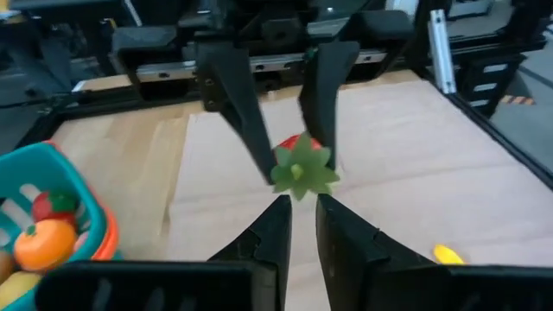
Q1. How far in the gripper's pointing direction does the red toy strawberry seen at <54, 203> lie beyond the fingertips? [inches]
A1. 8 inches

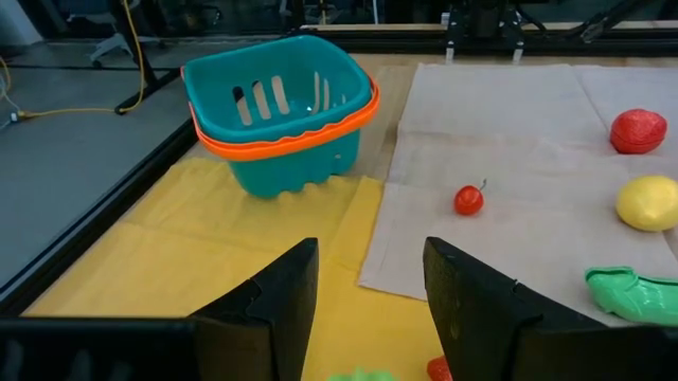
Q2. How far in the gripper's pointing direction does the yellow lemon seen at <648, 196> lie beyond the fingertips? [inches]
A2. 6 inches

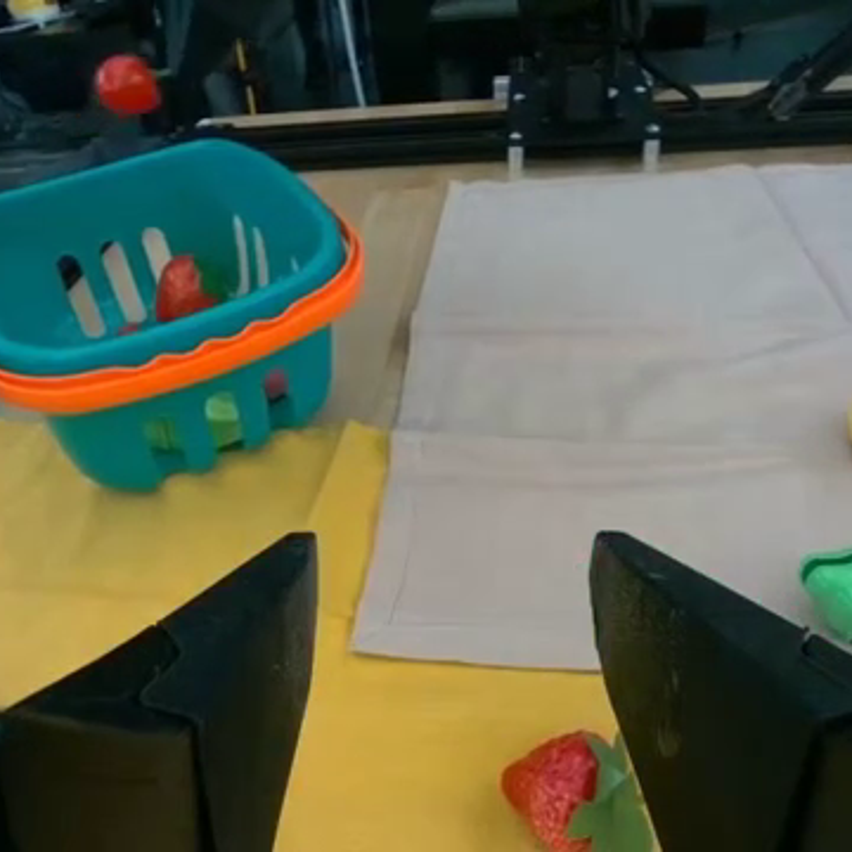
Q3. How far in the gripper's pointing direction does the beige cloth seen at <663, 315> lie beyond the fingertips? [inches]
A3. 13 inches

